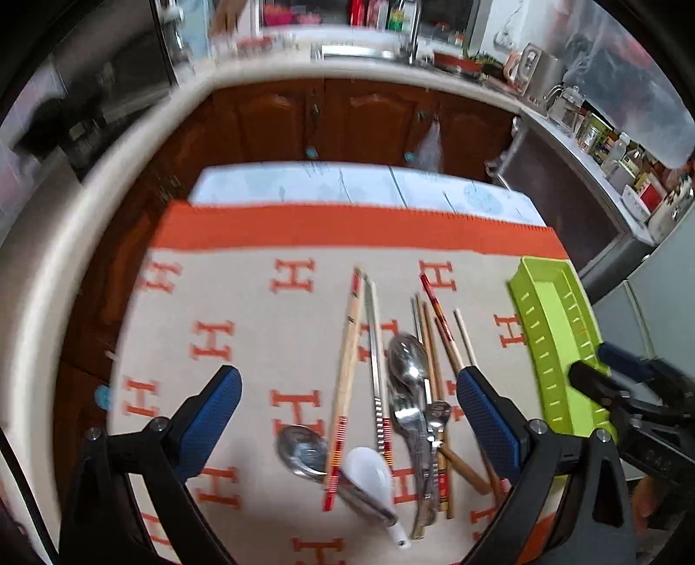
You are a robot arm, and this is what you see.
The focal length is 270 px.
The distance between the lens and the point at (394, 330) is 28.0 cm.
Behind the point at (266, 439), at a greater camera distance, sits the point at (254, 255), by 10.0 cm.
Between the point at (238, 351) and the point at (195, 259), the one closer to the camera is the point at (238, 351).
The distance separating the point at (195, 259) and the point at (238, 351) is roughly 14.1 cm.
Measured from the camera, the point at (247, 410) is 22.3 cm away.
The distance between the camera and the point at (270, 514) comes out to 17.3 cm.
